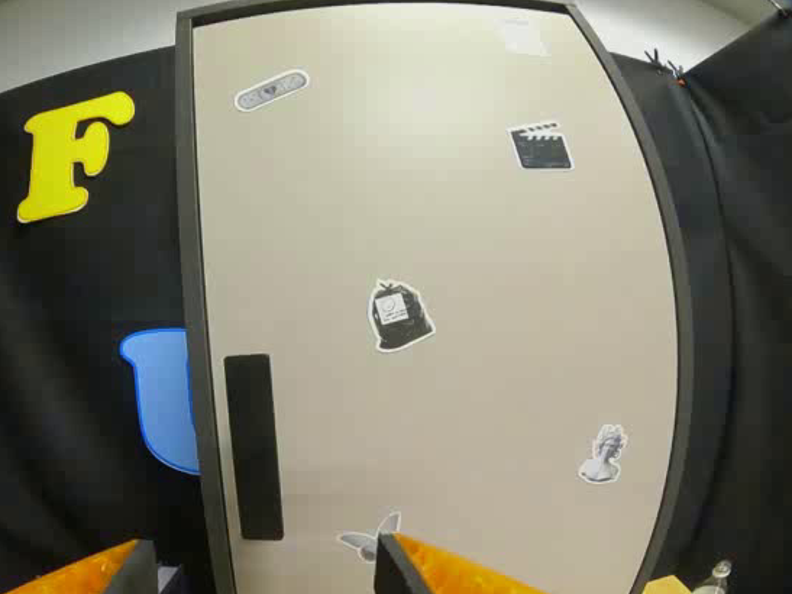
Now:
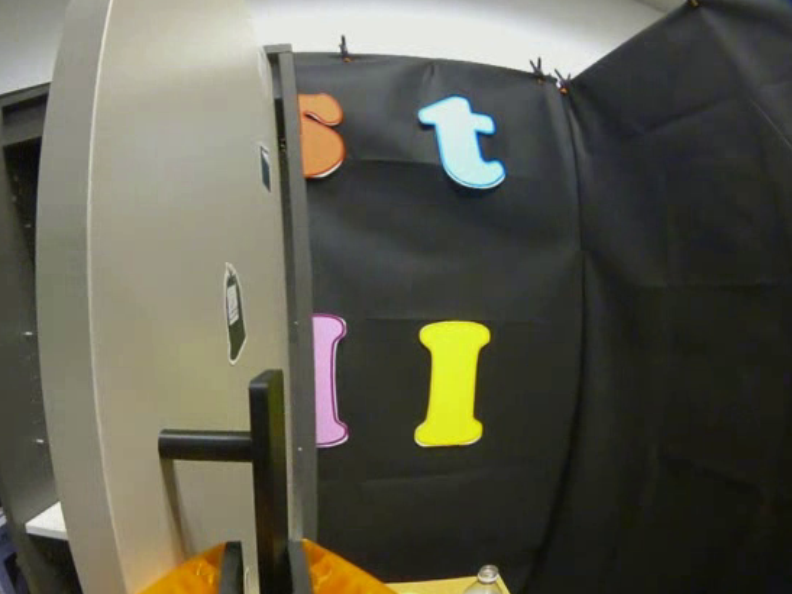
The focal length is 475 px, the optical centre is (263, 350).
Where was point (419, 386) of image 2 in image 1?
hidden
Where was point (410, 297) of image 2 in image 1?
hidden
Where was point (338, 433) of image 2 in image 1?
hidden
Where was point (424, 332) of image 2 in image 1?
hidden
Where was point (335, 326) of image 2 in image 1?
hidden
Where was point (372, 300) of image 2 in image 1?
hidden
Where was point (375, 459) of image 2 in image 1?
hidden
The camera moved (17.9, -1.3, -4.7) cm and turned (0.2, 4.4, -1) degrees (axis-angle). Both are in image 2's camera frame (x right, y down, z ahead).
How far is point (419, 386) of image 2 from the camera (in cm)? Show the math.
Same point in image 1: hidden, so can't triangulate
Estimated depth ≈ 89.9 cm
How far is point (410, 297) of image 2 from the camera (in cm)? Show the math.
Same point in image 1: hidden, so can't triangulate
Estimated depth ≈ 87.7 cm
